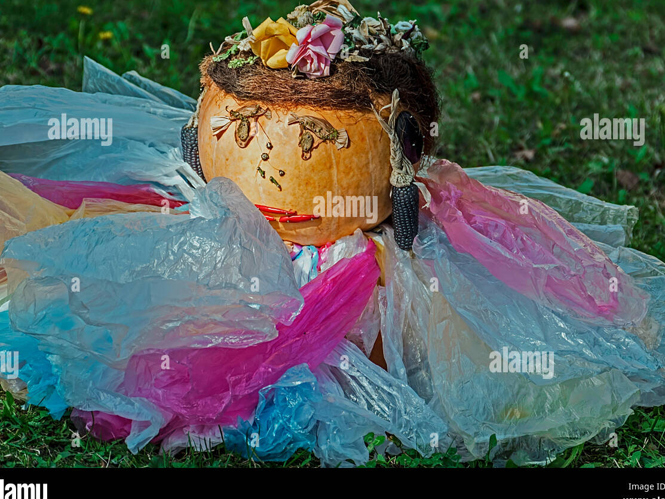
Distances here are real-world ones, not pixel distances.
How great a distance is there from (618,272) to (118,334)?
180 cm

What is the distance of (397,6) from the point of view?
263 inches

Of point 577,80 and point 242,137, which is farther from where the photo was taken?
point 577,80

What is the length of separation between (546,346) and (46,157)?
212 cm

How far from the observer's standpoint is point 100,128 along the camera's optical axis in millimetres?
3725

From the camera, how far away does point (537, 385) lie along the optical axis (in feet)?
9.99

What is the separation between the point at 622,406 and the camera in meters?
3.04

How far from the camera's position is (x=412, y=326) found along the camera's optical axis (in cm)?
326

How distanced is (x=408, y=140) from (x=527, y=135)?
7.56 ft

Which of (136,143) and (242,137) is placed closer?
(242,137)

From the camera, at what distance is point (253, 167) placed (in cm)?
315

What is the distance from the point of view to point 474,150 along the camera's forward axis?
519 cm

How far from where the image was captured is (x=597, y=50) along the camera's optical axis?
20.8 feet

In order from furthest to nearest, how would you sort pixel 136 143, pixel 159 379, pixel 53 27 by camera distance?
pixel 53 27 > pixel 136 143 > pixel 159 379

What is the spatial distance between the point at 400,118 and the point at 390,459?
1.14m

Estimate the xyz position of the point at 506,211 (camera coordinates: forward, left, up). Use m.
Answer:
(3.54, -0.66, 0.14)

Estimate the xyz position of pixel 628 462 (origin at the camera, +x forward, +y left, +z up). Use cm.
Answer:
(314, -99, -71)

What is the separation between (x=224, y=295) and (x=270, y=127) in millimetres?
615

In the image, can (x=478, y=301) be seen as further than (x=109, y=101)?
No

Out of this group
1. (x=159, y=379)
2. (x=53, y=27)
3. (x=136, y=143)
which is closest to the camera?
(x=159, y=379)

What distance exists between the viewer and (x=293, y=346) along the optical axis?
9.95 ft

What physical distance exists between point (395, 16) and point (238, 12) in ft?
3.66

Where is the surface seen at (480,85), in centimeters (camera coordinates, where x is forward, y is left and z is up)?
(580, -92, 102)
